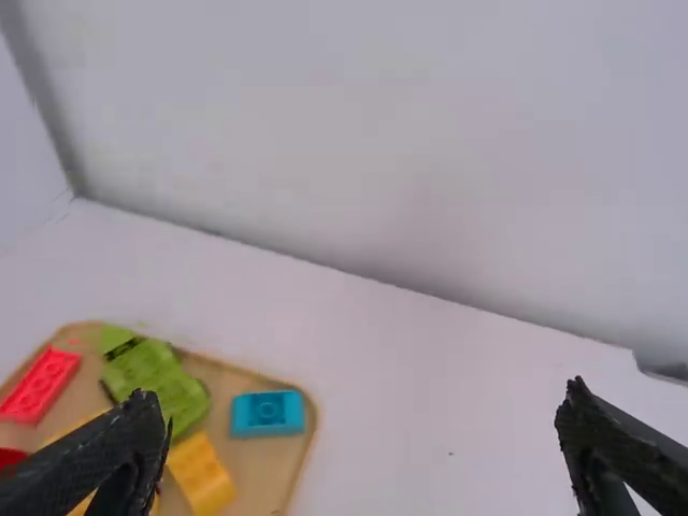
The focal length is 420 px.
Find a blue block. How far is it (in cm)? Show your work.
Pixel: (267, 412)
Opposite edges: (231, 415), (304, 411)
Apparent size = √((304 - 231)² + (415 - 411)²) = 73 px
Real size ≈ 6.1 cm
Depth = focal length × real size / apparent size = 420 × 6.1 / 73 = 35.1 cm
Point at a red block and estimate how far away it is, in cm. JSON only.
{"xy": [42, 385], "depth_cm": 36.1}
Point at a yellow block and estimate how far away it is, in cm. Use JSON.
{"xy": [201, 473], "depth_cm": 31.3}
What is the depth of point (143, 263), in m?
0.48
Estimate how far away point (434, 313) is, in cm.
48.2
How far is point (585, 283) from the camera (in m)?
0.46
